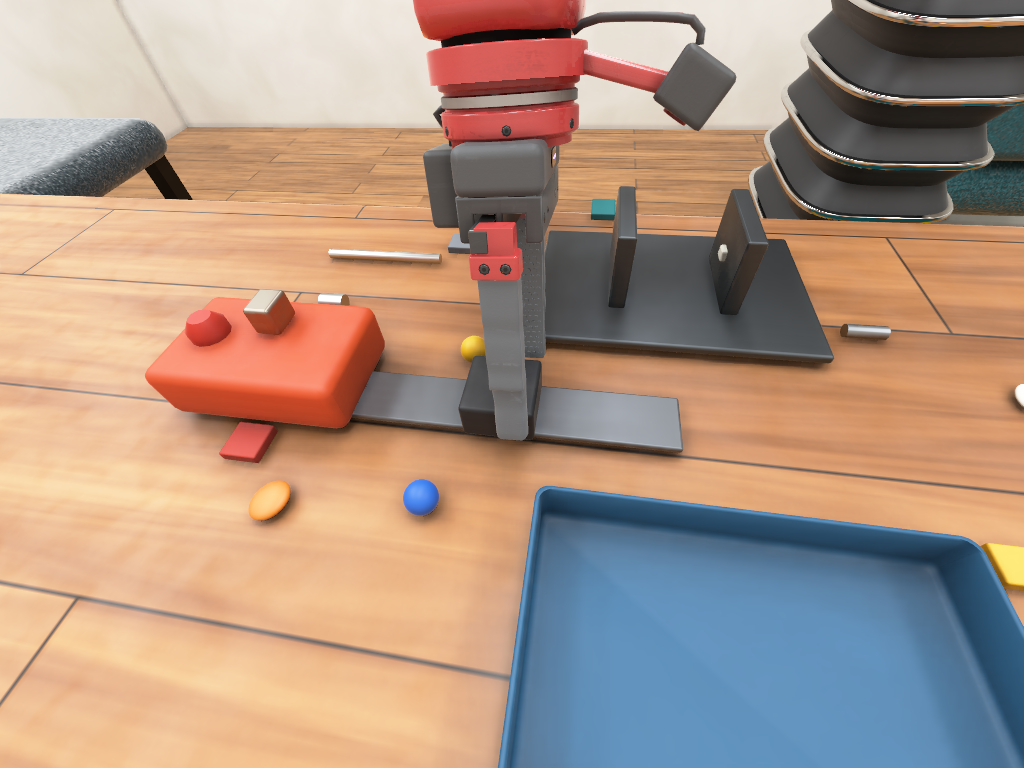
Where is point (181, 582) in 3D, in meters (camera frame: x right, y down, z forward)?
(-0.194, 0.116, 0.256)

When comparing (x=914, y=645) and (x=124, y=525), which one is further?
(x=124, y=525)

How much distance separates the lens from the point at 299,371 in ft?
0.96

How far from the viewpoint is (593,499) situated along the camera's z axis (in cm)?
24.5

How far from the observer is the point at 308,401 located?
0.939 feet

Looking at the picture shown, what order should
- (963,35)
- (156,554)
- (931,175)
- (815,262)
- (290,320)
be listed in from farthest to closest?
(931,175) > (963,35) > (815,262) > (290,320) > (156,554)

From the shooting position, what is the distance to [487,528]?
0.876 ft

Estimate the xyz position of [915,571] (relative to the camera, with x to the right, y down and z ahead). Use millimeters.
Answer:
(218, 101, 236)

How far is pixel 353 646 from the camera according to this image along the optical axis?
230mm

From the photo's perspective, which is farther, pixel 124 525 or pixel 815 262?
pixel 815 262

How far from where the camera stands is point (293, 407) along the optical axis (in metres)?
0.29

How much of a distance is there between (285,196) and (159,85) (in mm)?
1741

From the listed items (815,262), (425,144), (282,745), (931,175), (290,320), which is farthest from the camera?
(425,144)

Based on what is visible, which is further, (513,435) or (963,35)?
(963,35)

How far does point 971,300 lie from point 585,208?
215.0 centimetres

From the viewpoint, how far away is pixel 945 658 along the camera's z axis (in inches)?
8.29

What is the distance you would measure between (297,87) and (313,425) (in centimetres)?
378.4

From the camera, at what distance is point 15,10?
7.856ft

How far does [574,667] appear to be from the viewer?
0.709 feet

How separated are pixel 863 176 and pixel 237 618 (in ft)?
2.73

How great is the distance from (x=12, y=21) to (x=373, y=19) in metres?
1.92

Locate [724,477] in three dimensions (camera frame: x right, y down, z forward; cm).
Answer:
(13.6, 6.0, 28.0)

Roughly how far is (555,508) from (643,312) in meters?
0.19
